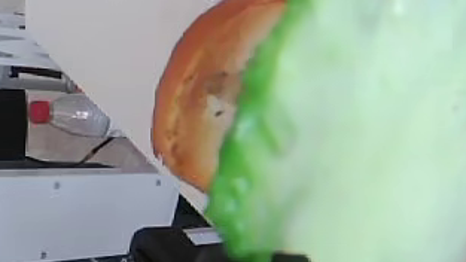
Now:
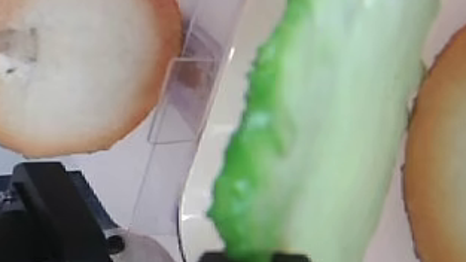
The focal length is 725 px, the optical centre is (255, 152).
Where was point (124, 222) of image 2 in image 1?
out of view
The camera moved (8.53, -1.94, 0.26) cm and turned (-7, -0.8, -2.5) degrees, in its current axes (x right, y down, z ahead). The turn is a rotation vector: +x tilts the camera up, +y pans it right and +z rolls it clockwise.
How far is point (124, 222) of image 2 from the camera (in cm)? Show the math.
In image 1: out of view, so can't triangulate
Depth by eye ≈ 39.0 cm
